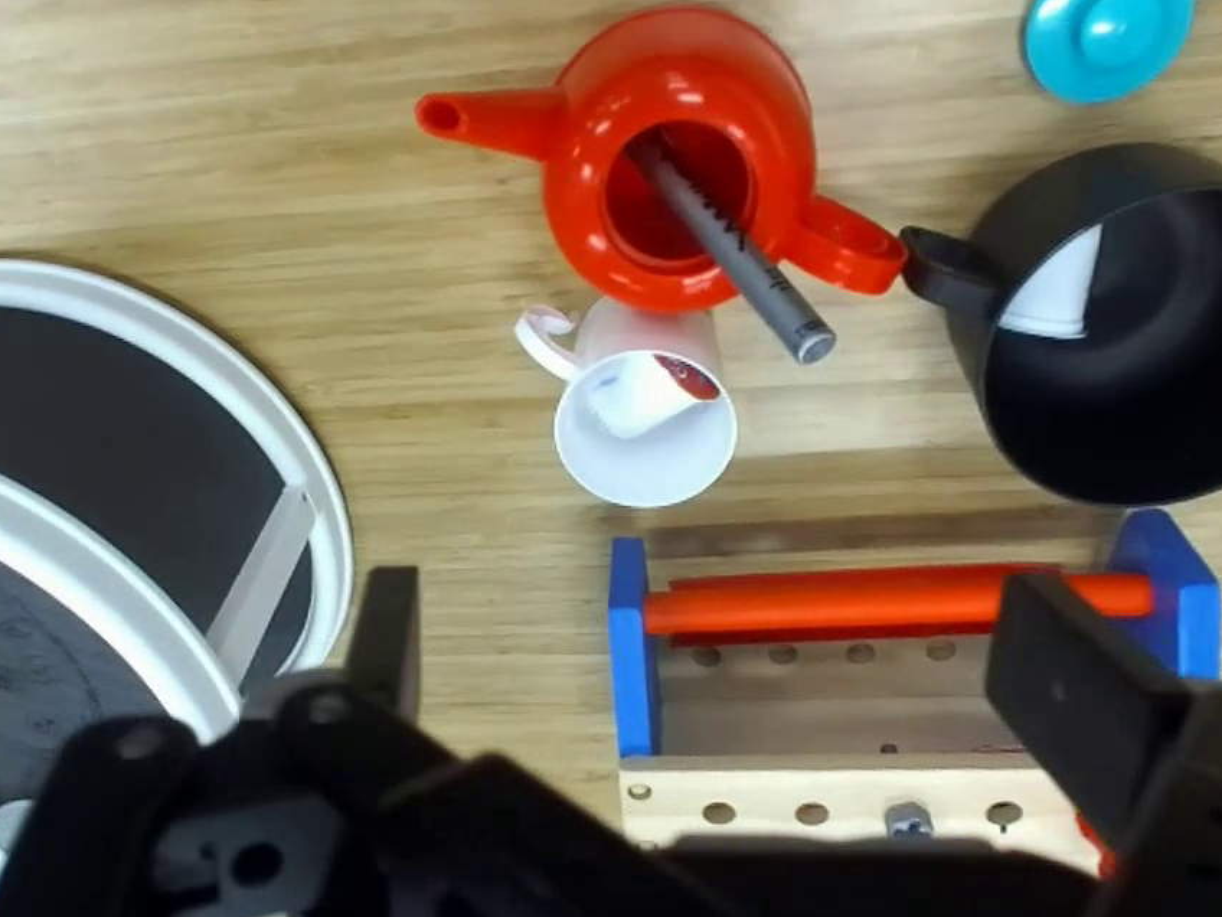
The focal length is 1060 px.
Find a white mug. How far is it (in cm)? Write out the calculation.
Pixel: (647, 423)
Edge pixels: (555, 417), (719, 377)
Apparent size = sqrt((719 - 555)^2 + (417 - 377)^2) = 169 px
Physical size ≈ 7.1 cm
Depth = focal length * physical size / apparent size = 1060 * 7.1 / 169 = 44.5 cm
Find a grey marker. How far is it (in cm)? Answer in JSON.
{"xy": [768, 293], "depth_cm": 35.1}
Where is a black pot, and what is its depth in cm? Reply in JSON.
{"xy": [1140, 411], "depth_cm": 44.7}
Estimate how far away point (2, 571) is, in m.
0.38
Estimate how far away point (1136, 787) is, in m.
0.12
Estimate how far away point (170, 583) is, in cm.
60.2
